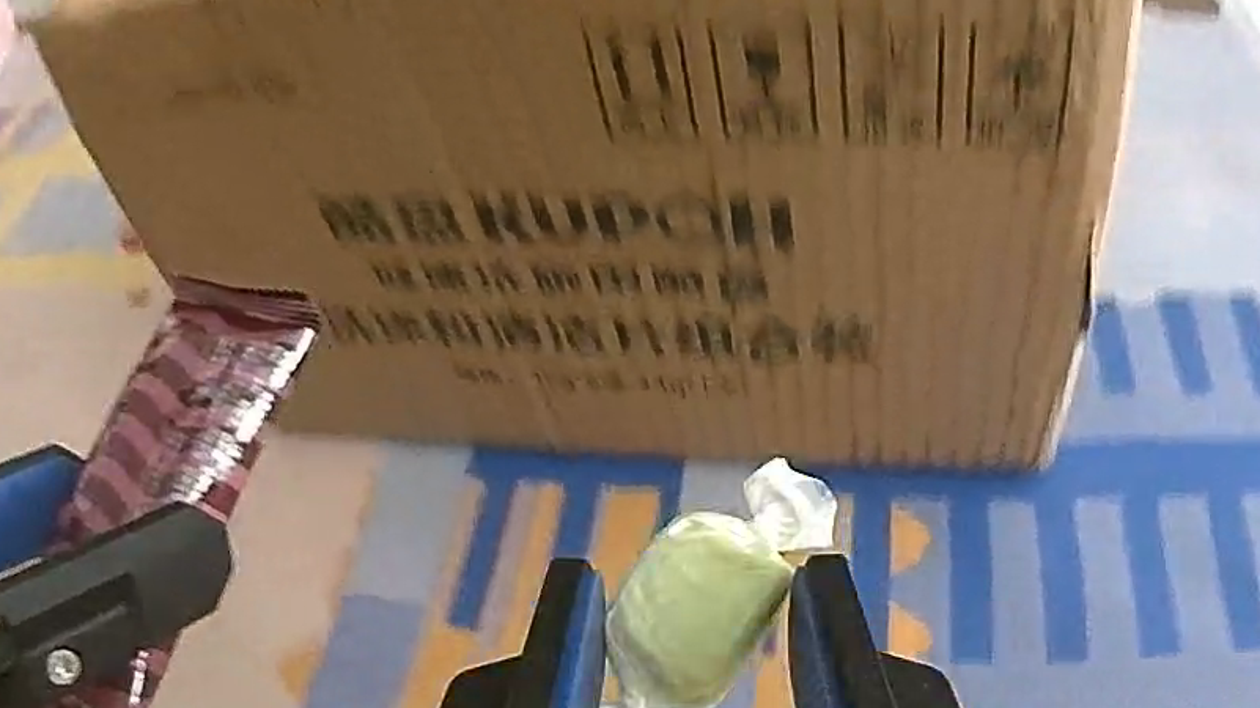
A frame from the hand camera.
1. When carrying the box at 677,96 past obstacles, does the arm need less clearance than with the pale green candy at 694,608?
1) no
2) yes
1
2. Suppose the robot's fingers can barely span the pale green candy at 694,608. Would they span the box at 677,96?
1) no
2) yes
1
